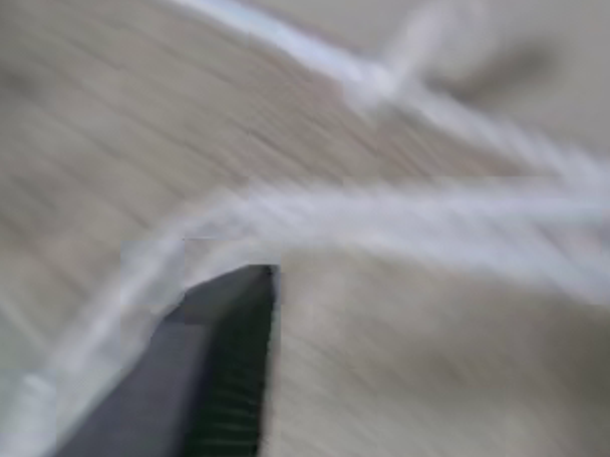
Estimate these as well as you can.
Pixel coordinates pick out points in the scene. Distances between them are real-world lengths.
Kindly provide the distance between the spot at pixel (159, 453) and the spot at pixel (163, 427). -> roughly 0.003 m
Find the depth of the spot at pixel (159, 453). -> roughly 0.064 m
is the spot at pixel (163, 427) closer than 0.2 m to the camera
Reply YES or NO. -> YES
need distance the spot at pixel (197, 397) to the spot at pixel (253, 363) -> roughly 0.017 m
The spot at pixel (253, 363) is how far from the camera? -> roughly 0.086 m
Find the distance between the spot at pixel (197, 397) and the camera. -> roughly 0.069 m
